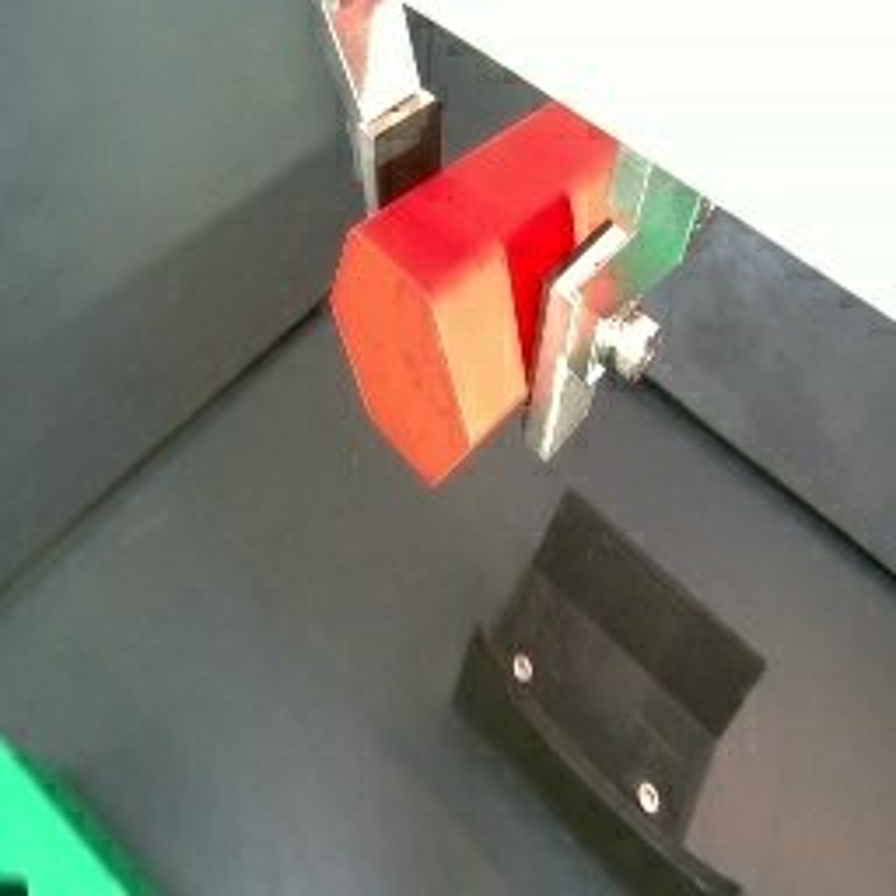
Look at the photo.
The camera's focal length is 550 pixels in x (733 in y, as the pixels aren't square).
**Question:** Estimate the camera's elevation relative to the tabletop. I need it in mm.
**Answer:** 293 mm.

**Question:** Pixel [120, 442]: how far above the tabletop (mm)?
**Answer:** 17 mm.

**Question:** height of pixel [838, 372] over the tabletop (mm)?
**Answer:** 53 mm.

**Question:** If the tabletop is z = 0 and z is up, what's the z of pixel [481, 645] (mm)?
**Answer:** 69 mm.

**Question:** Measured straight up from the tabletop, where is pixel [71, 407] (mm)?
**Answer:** 37 mm.

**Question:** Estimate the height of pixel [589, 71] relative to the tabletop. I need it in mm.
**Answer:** 254 mm.

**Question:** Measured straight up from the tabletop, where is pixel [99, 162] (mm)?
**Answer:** 96 mm.

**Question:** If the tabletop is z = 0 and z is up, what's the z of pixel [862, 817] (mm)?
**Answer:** 0 mm.

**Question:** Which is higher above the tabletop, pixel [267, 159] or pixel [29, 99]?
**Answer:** Pixel [29, 99].

